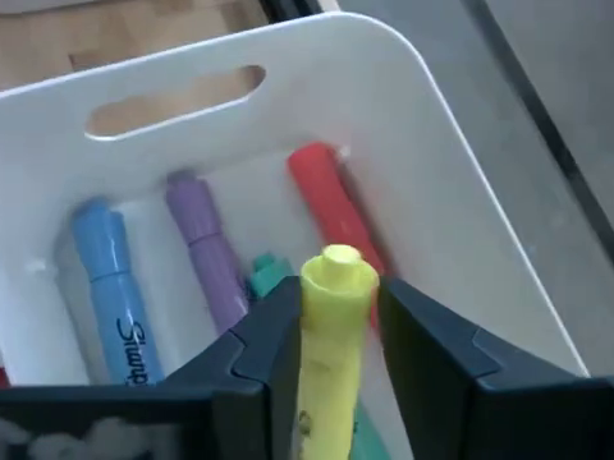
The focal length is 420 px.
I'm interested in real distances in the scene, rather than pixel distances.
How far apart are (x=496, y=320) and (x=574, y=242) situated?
1.199 m

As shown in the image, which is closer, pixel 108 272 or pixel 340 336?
pixel 340 336

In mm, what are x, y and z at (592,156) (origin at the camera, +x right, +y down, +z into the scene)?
(848, -218, 1225)

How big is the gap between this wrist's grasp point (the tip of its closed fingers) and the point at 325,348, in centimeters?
1.4

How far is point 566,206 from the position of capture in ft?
3.785

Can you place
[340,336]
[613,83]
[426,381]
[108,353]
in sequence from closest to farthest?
[426,381] < [340,336] < [108,353] < [613,83]

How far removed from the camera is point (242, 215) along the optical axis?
177 mm

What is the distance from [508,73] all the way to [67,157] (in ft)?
4.462

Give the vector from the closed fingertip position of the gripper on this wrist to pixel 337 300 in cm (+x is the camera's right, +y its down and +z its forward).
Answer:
(-0.3, -0.1, -0.9)

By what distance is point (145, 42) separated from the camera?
0.193 metres

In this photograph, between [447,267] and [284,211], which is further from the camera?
[284,211]

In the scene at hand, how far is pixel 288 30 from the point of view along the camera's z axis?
4.78 inches

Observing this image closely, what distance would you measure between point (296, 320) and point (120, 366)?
0.295ft

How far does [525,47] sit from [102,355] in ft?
4.820

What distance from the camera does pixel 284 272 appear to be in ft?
0.556

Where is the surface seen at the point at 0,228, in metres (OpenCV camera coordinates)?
(-0.085, -0.001, 0.114)

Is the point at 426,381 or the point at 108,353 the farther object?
the point at 108,353

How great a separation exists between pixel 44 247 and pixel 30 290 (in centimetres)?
1.9

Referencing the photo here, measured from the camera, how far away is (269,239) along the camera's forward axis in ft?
0.583

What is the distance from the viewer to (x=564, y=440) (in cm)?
4.3

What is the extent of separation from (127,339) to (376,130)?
0.117m

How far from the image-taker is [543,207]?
113.3cm

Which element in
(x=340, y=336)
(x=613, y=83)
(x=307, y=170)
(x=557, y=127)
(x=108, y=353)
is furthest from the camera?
(x=613, y=83)

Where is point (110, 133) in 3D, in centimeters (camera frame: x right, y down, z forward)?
(-8.6, -4.2, 18.1)

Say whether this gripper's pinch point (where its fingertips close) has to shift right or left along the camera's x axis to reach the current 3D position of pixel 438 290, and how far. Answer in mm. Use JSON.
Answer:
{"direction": "right", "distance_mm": 39}

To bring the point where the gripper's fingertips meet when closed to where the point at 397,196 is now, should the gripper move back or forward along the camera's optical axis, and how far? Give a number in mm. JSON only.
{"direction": "forward", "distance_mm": 51}

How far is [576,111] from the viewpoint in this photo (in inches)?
49.30
